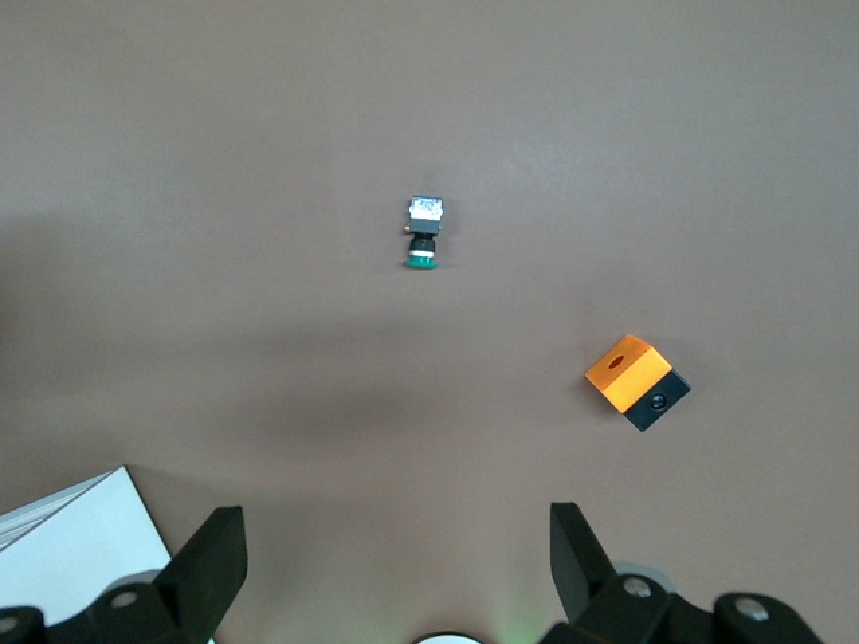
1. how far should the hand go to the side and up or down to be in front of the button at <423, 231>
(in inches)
0.2 in to the right and 4.5 in up, roughly.
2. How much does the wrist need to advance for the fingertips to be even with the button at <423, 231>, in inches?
Approximately 16.8 in.
